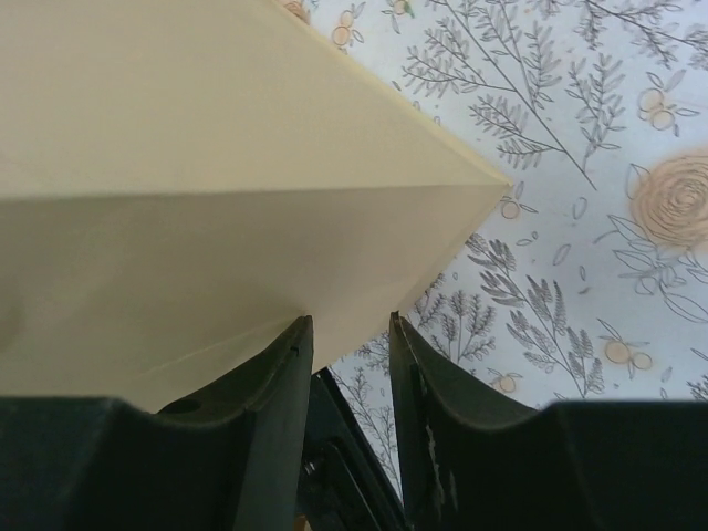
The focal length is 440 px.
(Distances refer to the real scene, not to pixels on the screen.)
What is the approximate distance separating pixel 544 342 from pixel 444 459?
19.5cm

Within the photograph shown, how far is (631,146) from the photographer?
7.84 inches

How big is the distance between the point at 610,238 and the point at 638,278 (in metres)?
0.023

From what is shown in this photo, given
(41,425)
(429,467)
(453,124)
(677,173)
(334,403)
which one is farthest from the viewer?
(334,403)

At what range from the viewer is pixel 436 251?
0.229 meters

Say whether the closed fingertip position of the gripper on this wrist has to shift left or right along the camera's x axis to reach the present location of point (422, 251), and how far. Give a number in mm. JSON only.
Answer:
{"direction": "right", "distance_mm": 35}

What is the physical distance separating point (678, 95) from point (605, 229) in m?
0.064

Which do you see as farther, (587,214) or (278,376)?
(587,214)

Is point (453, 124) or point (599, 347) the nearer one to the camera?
point (599, 347)

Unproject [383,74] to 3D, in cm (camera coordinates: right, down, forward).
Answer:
(1.7, -11.7, 25.9)

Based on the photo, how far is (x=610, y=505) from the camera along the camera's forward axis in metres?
0.029

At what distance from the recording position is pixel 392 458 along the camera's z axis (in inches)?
11.91

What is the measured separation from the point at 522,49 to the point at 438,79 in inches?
1.79

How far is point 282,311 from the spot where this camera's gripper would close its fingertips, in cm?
2.5

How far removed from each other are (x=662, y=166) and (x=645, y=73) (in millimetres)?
42

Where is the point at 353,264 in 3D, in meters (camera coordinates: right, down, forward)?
(0.000, -0.002, 0.173)

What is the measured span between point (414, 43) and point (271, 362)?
216 millimetres

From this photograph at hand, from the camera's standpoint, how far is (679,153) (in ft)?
0.623

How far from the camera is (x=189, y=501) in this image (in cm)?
5.0

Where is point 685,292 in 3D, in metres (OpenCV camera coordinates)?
(0.152, 0.010, 0.197)

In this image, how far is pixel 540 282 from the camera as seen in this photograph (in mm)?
231

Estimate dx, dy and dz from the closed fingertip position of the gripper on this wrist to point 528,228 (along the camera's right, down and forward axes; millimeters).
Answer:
(93, -41, 80)

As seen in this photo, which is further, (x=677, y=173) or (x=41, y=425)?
(x=677, y=173)

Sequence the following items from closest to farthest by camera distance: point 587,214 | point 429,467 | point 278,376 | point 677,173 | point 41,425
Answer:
point 41,425 → point 429,467 → point 278,376 → point 677,173 → point 587,214

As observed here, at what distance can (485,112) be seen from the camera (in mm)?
232

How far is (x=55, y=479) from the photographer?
30 millimetres

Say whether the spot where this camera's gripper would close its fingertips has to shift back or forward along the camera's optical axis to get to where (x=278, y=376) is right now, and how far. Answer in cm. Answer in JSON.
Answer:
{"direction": "back", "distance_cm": 5.7}
